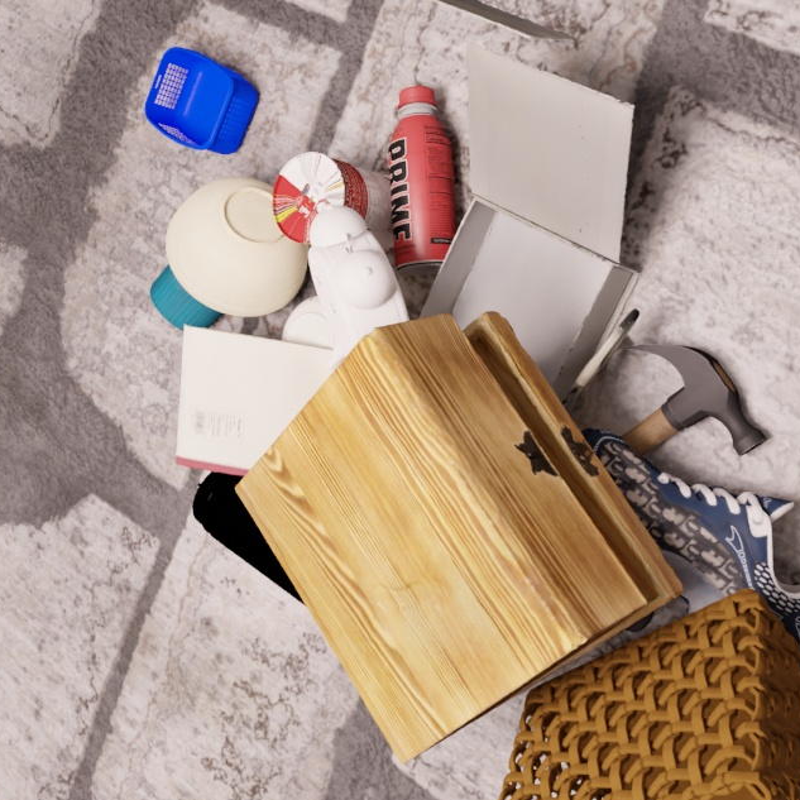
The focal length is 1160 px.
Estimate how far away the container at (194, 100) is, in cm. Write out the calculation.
Edge pixels: (151, 82), (250, 122)
Physical span: about 11.8 cm
Apparent span = sqrt((250 - 151)^2 + (122 - 82)^2) = 107 px
Distance = focal length * physical span / apparent span = 1160 * 11.8 / 107 = 127.9 cm
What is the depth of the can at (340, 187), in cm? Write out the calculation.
Edge pixels: (272, 201), (389, 201)
Physical span: about 11.5 cm
Apparent span = 389 - 272 = 117 px
Distance = focal length * physical span / apparent span = 1160 * 11.5 / 117 = 114.0 cm
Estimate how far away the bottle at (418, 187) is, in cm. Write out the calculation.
Edge pixels: (414, 85), (428, 265)
Physical span: about 17.6 cm
Apparent span = sqrt((428 - 414)^2 + (265 - 85)^2) = 181 px
Distance = focal length * physical span / apparent span = 1160 * 17.6 / 181 = 112.8 cm
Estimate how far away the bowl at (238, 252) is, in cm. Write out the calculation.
Edge pixels: (165, 252), (307, 252)
Physical span: about 14.5 cm
Apparent span = 307 - 165 = 142 px
Distance = focal length * physical span / apparent span = 1160 * 14.5 / 142 = 118.5 cm
